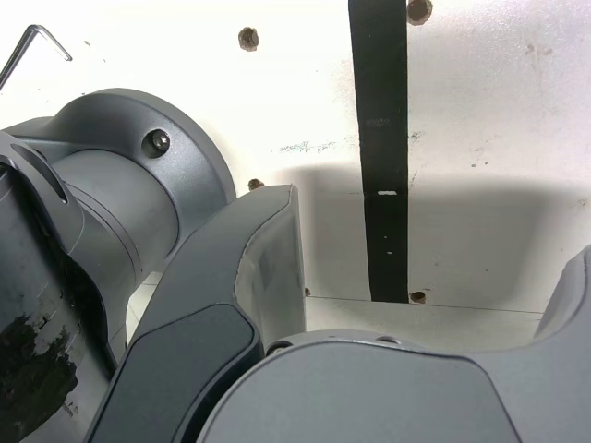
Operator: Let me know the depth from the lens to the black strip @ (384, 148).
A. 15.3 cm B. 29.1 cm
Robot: A
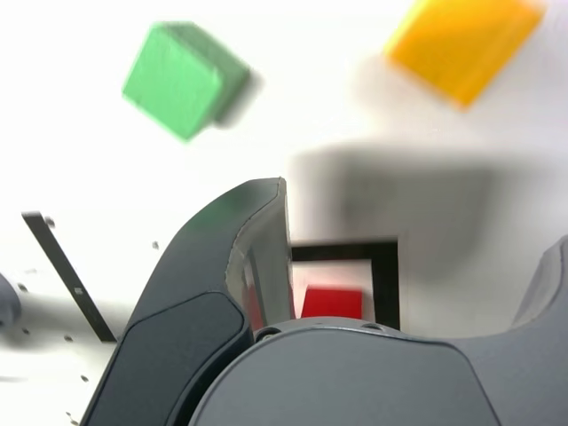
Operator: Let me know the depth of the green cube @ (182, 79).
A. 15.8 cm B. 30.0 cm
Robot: A
